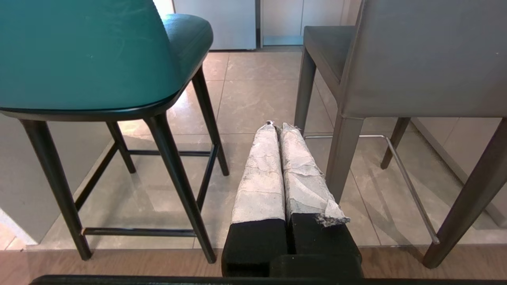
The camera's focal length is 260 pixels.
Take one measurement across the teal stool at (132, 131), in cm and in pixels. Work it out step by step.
Actual size ≈ 52.2 cm
Endpoints: (25, 131), (218, 131)
Apparent size = 218 - 25 = 193 px
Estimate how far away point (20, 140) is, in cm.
79.3
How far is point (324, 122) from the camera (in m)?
1.405
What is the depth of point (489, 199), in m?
0.591
